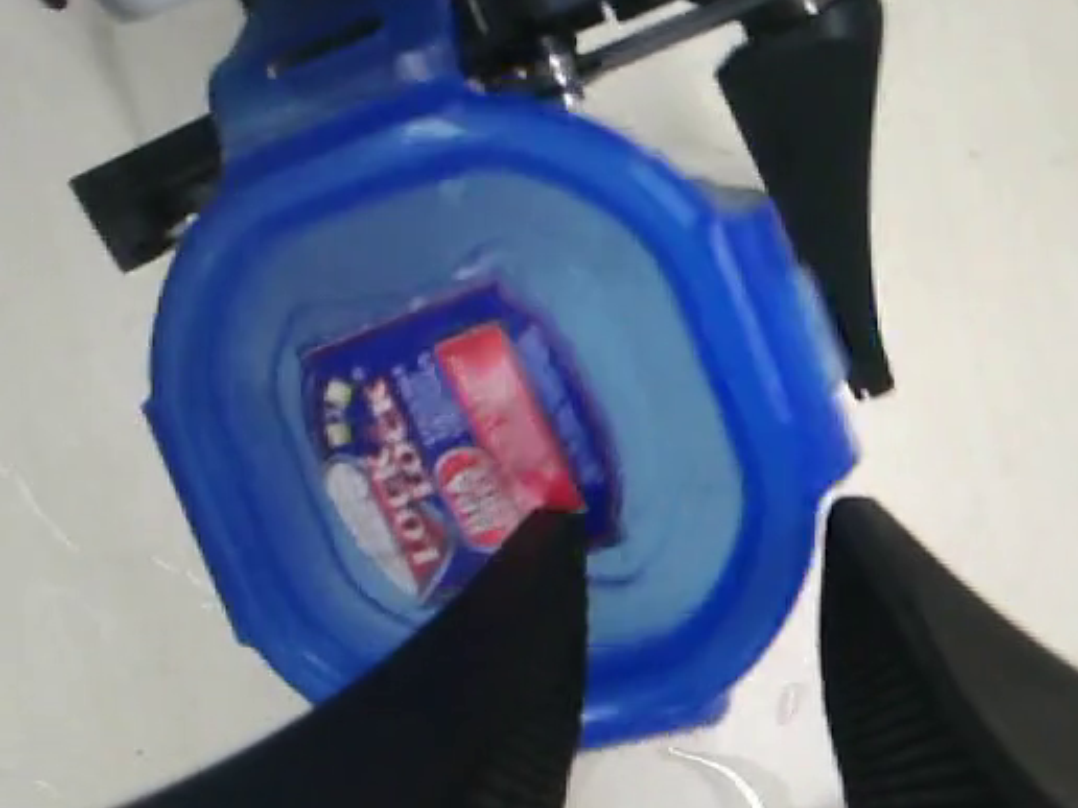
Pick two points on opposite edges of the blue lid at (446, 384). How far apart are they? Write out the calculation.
Real span: about 8.3 cm
Opposite edges: (207, 210), (778, 625)
Apparent span = sqrt((778 - 207)^2 + (625 - 210)^2) = 706 px
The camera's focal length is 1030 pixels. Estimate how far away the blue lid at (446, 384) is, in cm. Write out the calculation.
Distance = focal length * real span / apparent span = 1030 * 8.3 / 706 = 12.1 cm
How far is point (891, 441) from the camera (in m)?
0.313
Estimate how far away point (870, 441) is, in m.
0.312
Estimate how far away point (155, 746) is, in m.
0.278
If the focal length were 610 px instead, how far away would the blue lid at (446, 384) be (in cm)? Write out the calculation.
Distance = focal length * real span / apparent span = 610 * 8.3 / 706 = 7.2 cm
